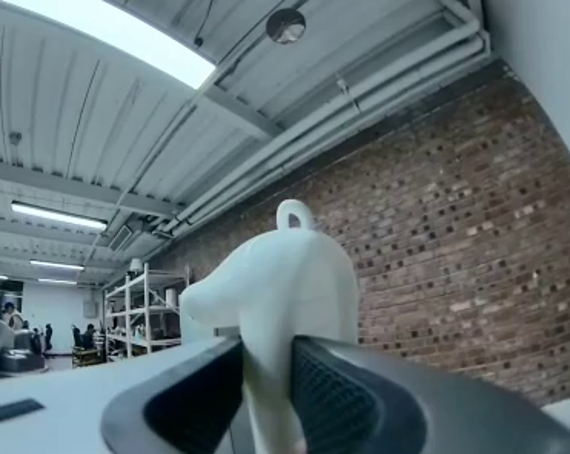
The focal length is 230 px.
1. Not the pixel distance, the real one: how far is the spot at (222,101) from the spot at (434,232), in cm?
Just about 169.1 centimeters.
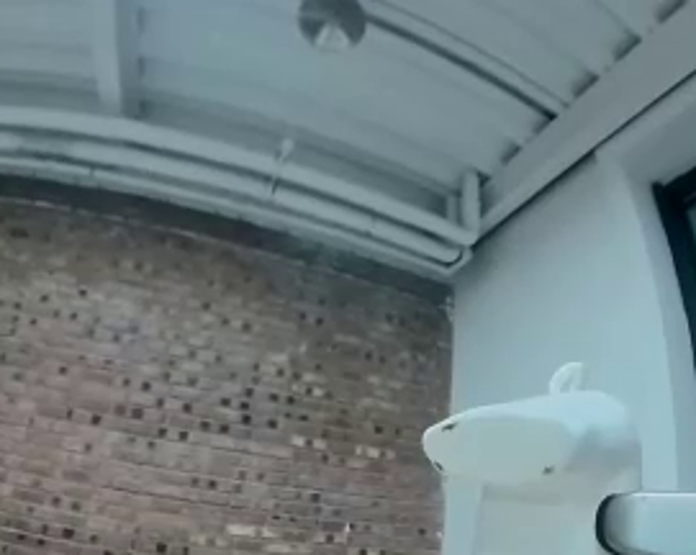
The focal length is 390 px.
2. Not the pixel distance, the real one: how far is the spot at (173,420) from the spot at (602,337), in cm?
Just about 164.9 centimeters.
